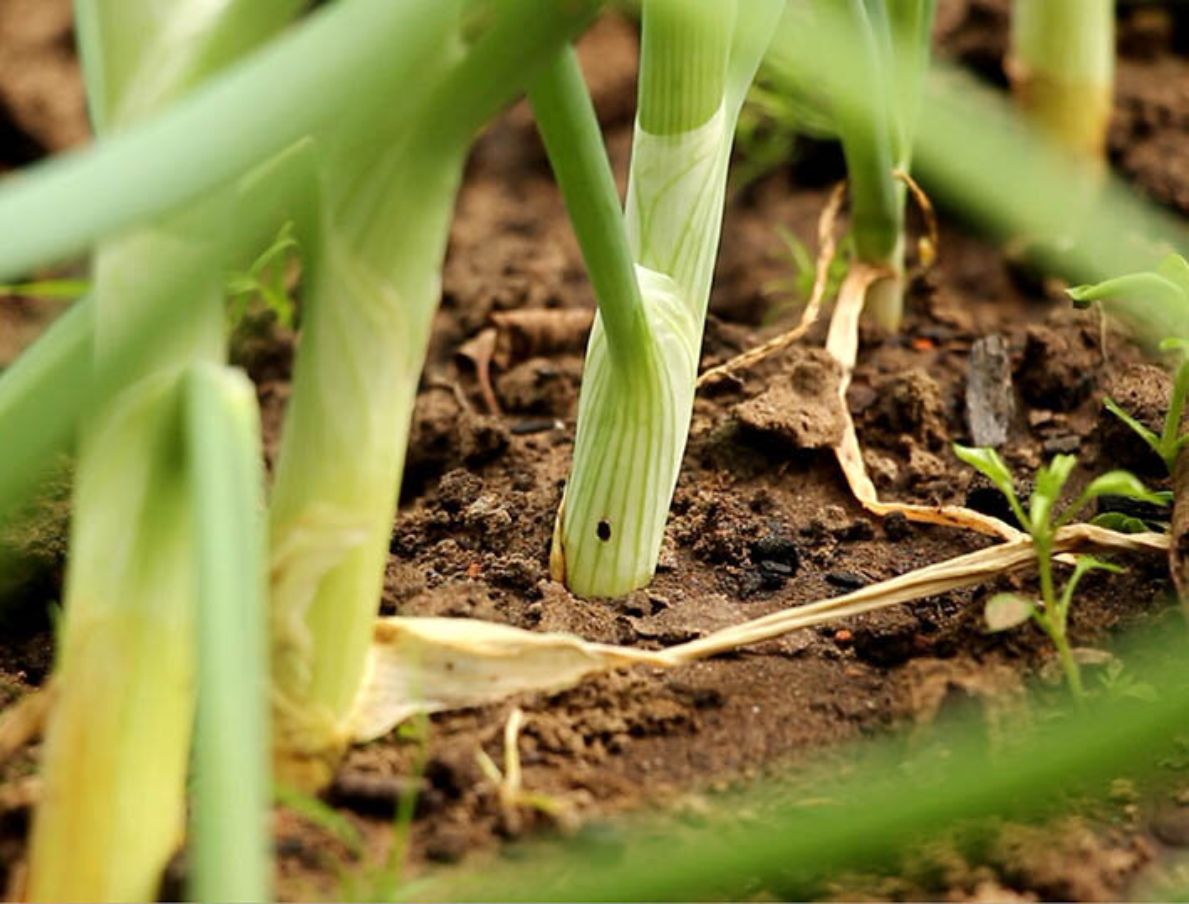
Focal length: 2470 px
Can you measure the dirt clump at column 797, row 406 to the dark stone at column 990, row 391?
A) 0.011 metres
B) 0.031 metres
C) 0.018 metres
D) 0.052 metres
D) 0.052 metres
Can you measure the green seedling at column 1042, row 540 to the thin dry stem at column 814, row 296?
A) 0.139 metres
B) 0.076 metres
A) 0.139 metres
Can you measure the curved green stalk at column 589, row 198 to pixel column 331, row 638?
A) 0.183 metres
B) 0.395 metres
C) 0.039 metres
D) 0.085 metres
D) 0.085 metres
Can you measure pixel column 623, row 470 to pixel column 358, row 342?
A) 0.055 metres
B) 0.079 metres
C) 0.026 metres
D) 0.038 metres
B) 0.079 metres
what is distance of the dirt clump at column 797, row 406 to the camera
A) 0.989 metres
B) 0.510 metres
B) 0.510 metres
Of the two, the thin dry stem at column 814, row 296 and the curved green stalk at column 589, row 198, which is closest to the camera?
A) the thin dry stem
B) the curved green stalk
B) the curved green stalk
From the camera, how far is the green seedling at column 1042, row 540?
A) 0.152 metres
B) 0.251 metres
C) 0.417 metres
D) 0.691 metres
C) 0.417 metres
